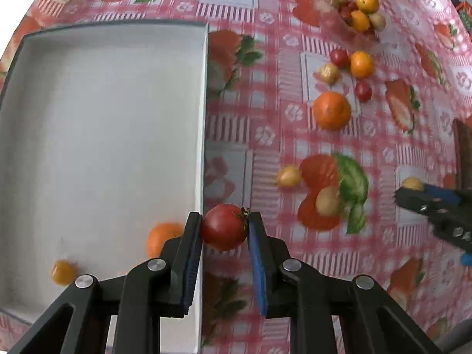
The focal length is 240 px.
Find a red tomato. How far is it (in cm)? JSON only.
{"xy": [225, 232], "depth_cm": 11.8}
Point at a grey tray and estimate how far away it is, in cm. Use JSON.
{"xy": [98, 140], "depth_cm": 19.9}
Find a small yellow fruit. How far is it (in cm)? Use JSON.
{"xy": [63, 271], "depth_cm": 15.3}
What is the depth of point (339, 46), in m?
0.266
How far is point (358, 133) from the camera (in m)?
0.242
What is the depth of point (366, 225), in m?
0.220
